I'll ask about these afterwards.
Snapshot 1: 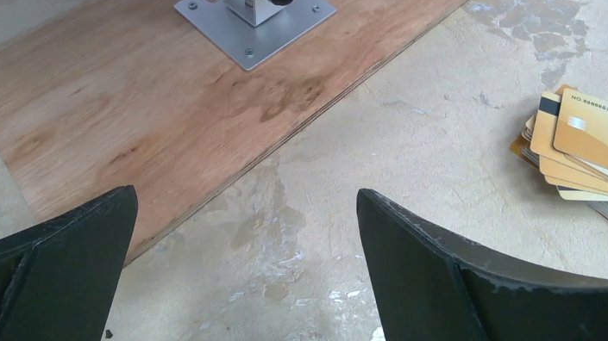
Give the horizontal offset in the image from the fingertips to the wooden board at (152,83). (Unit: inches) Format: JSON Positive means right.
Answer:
{"right_in": -3.0}
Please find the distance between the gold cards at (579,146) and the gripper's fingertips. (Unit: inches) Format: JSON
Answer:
{"value_in": 8.5}
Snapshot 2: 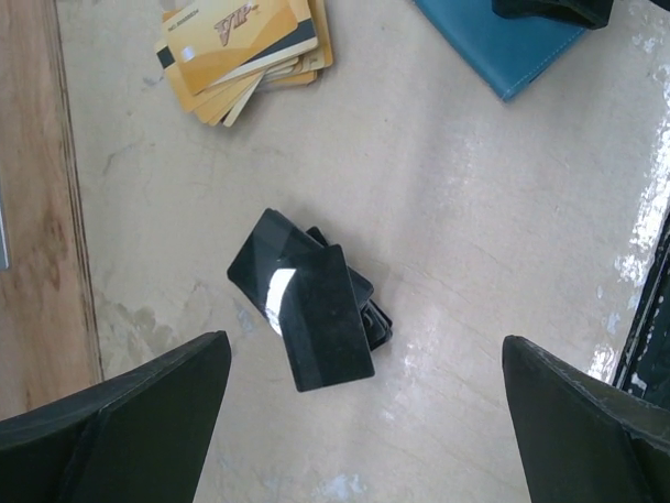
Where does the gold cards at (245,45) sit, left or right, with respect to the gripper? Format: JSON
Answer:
{"value": "left"}
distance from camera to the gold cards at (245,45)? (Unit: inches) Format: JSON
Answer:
{"value_in": 11.9}
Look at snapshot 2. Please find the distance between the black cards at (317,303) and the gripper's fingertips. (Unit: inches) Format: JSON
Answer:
{"value_in": 6.0}
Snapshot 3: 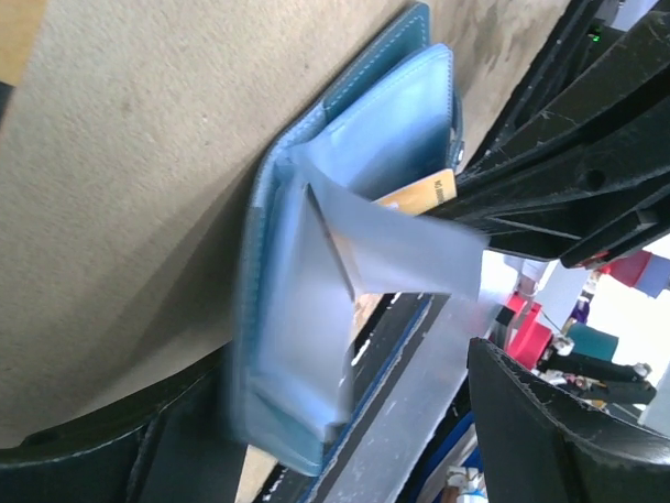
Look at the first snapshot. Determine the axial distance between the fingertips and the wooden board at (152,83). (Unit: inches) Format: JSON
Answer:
{"value_in": 5.3}
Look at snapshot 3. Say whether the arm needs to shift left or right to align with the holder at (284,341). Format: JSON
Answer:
{"value": "left"}
